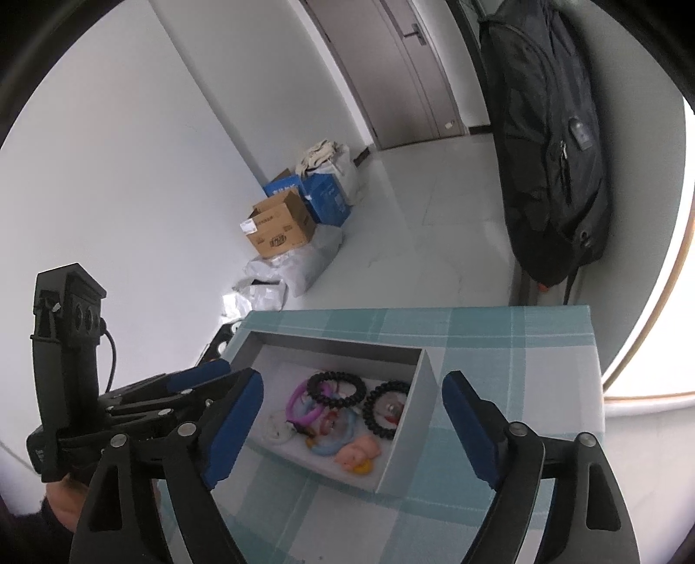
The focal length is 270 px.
Which is farther from the spot the photo was taken from, the spot at pixel (450, 501) or the spot at pixel (268, 418)?
the spot at pixel (268, 418)
Looking at this photo, what's the depth of the spot at pixel (375, 325)?
0.279 meters
Depth of the spot at pixel (233, 402) from the viewer?
0.084 meters
